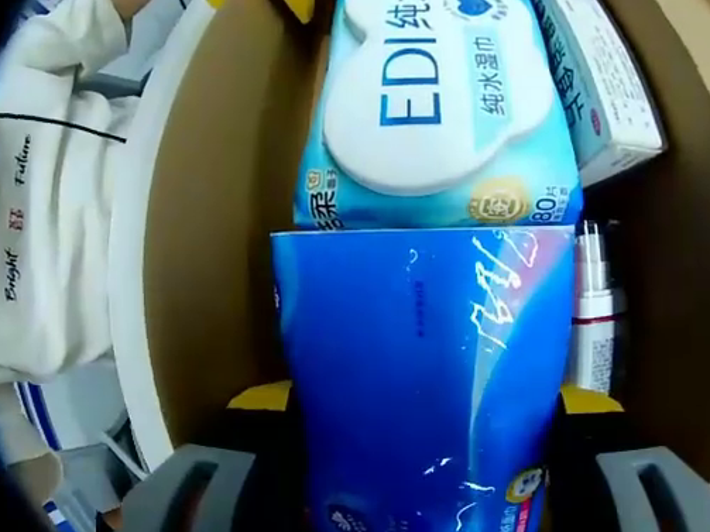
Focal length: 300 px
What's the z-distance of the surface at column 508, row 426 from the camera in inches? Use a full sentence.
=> Judging by eye, the surface at column 508, row 426 is 2.7 inches from the camera.
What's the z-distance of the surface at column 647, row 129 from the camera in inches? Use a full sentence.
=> The camera is separated from the surface at column 647, row 129 by 2.0 inches.
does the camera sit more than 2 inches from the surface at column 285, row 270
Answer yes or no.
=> Yes.
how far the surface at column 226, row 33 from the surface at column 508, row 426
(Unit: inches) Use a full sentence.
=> In the real scene, the surface at column 226, row 33 and the surface at column 508, row 426 are separated by 6.3 inches, point to point.
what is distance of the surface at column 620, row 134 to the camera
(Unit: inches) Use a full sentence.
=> From the lens, the surface at column 620, row 134 is about 2.2 inches away.
